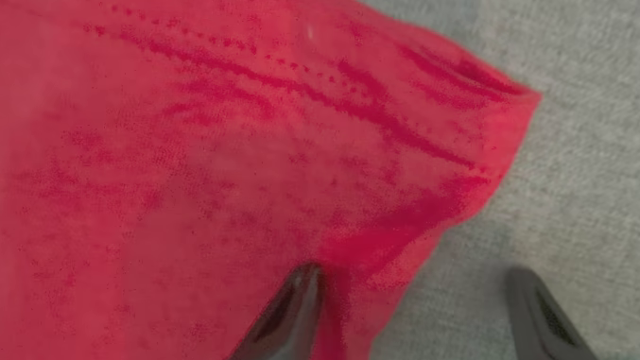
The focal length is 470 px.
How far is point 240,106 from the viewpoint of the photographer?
102 millimetres

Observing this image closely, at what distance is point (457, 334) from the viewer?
9.5 centimetres

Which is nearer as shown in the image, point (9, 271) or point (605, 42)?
point (605, 42)

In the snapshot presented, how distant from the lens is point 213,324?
0.341 ft

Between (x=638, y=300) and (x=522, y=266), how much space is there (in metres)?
0.03

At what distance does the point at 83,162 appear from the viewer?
10.7cm

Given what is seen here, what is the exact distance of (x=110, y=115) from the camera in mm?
106

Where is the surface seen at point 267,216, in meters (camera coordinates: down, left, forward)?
(0.008, 0.011, 0.103)

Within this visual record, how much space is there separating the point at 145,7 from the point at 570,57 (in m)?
0.09

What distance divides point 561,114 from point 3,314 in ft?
0.42

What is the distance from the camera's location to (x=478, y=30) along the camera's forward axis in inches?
3.59

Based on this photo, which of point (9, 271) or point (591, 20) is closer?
point (591, 20)

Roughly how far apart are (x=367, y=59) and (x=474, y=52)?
0.84 inches

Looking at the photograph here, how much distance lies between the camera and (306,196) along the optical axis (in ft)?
0.33

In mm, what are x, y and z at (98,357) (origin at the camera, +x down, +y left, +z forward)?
(40, 49, 108)

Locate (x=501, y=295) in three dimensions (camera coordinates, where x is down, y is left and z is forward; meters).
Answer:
(0.025, -0.039, 0.093)

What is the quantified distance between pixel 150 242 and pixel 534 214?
82 mm

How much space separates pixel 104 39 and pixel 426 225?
7.6 cm

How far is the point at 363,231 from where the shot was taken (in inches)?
3.96

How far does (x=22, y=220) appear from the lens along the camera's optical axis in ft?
0.36
